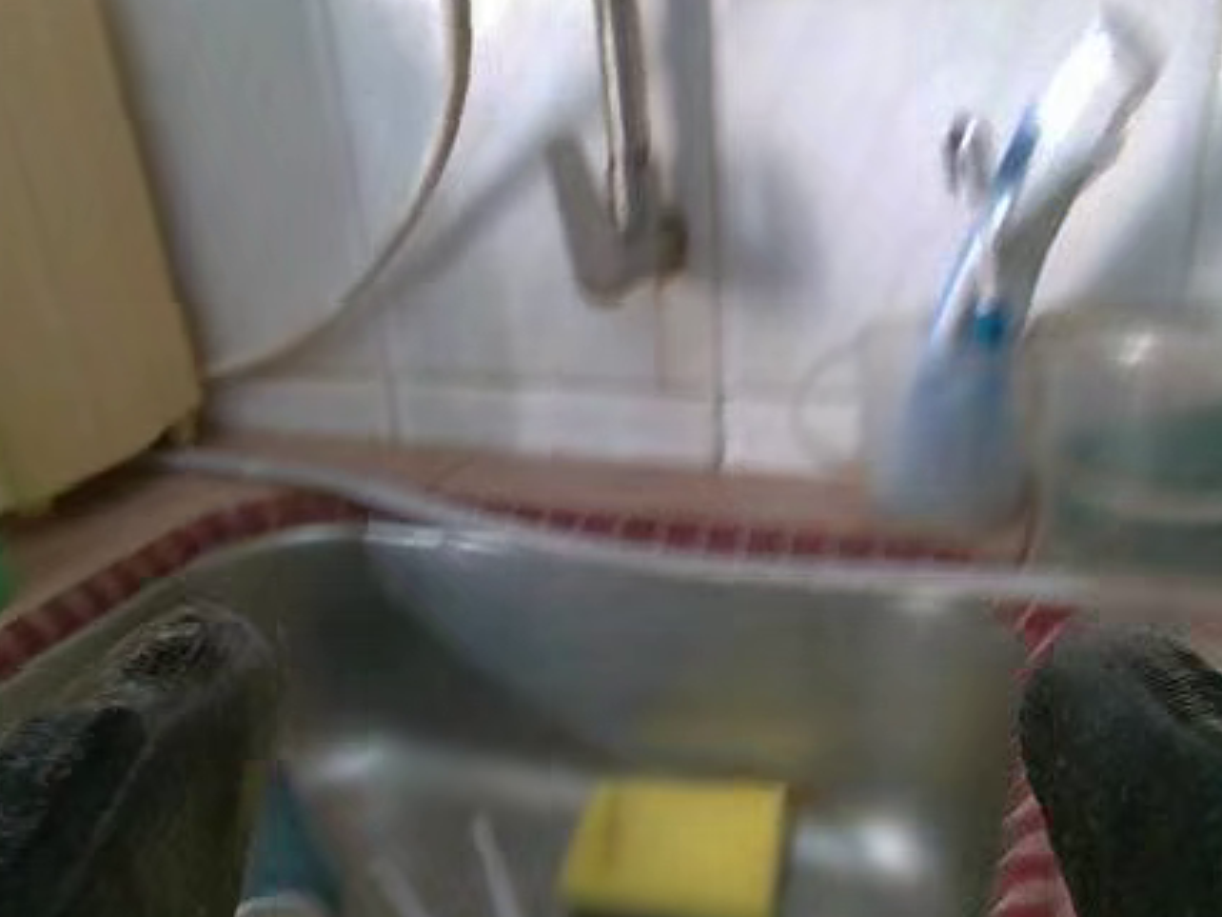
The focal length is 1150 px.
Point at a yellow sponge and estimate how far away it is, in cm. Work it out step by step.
Position in the image: (669, 852)
Edges: (575, 840), (779, 865)
Size in pixels = sqrt((779 - 575)**2 + (865 - 840)**2) = 206 px
True size ~ 9.3 cm
Distance = focal length * true size / size in pixels = 1150 * 9.3 / 206 = 51.9 cm
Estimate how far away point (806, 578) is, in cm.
46.8
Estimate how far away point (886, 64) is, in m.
0.458
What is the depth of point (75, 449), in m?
0.575
